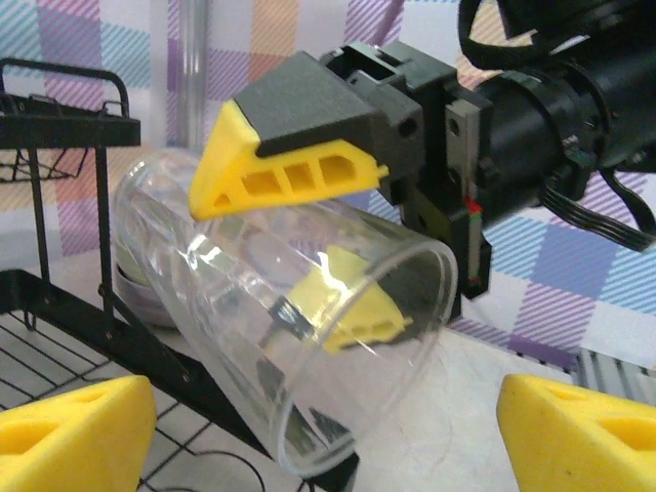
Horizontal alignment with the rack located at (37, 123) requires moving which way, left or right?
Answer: left
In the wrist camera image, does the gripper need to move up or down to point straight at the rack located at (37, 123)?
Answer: up
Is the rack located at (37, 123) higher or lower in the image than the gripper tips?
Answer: higher
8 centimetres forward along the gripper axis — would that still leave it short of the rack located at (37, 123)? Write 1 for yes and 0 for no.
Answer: 1
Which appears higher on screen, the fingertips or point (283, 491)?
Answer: the fingertips
